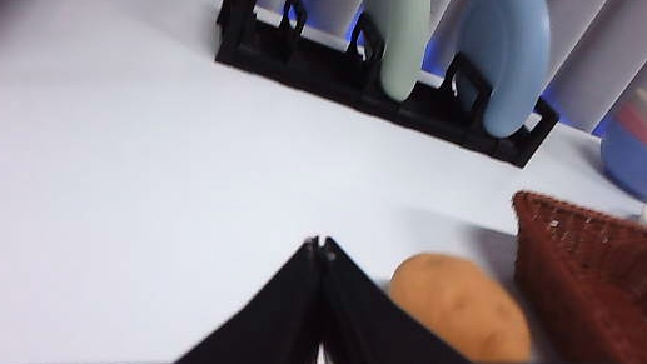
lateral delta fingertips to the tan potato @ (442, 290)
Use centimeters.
right 7 cm

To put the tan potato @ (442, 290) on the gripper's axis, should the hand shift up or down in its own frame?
down

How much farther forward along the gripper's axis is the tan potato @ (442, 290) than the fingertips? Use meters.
0.17 m

